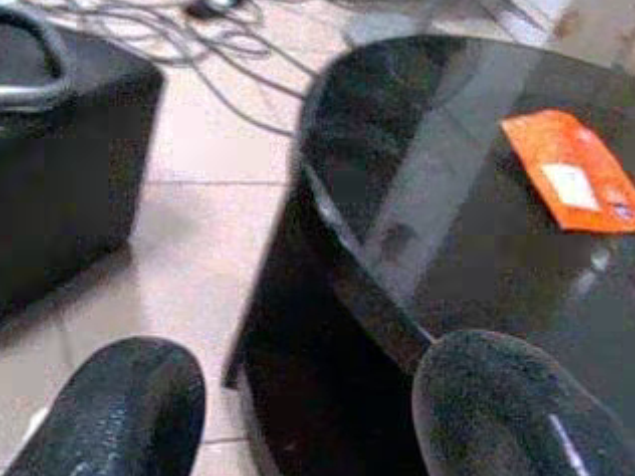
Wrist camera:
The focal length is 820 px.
Query: From this vantage point, how far off is the point at <525, 352>, in centimetres? Answer in JSON.
Result: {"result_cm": 9.5}
Query: I'd like the distance from the camera to the point at <57, 254>. In centimetres, please. Answer in JSON.
Result: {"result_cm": 102.7}
Query: From the camera, how far is the point at <226, 454>, in centimetres? Answer in JSON.
Result: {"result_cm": 96.4}
Query: depth of the point at <69, 342>
In centimetres, please. Answer in JSON.
Result: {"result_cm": 100.8}
